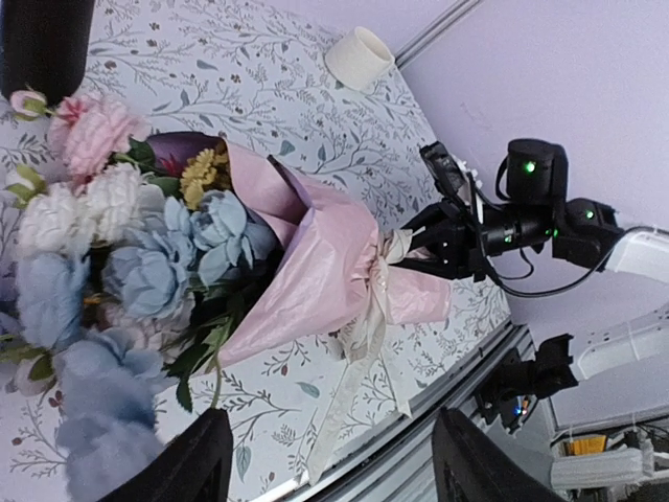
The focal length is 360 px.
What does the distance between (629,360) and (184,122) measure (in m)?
0.67

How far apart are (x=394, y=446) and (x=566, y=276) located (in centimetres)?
52.8

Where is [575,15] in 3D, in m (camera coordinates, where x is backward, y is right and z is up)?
(-0.521, 0.517, 0.491)

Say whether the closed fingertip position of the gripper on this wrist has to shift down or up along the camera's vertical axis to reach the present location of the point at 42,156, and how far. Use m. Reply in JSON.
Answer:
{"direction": "up", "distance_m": 0.135}

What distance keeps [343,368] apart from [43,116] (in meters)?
0.41

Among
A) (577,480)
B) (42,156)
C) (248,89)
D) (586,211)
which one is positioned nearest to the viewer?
(42,156)

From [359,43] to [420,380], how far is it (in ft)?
1.75

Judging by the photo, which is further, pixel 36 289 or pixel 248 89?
pixel 248 89

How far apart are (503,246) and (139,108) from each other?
42.8 cm

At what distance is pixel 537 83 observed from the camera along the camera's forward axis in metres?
0.62

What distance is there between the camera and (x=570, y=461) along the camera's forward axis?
1.888 ft

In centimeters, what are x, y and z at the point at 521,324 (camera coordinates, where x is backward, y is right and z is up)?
(-72.6, 43.5, -17.8)

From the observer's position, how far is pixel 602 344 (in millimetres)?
406

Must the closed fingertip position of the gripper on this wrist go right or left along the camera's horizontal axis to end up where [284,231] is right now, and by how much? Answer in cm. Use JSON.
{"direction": "left", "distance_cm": 3.2}

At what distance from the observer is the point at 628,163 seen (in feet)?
1.70

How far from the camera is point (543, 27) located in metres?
0.58

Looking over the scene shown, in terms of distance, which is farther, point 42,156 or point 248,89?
point 248,89

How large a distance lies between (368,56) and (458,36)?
1.206 ft

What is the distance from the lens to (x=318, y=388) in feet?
1.12

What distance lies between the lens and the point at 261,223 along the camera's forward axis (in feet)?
0.78

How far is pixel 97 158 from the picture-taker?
7.97 inches

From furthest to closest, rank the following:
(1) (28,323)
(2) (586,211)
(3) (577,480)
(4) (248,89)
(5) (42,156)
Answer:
1. (3) (577,480)
2. (4) (248,89)
3. (2) (586,211)
4. (5) (42,156)
5. (1) (28,323)

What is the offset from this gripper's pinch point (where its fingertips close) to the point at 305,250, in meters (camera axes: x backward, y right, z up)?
(-0.142, -0.017, 0.049)

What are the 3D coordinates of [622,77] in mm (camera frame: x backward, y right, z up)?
(-487, 577, 335)

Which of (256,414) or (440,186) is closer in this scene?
(256,414)

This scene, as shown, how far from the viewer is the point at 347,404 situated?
356 millimetres

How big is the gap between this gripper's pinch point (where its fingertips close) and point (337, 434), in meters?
0.28
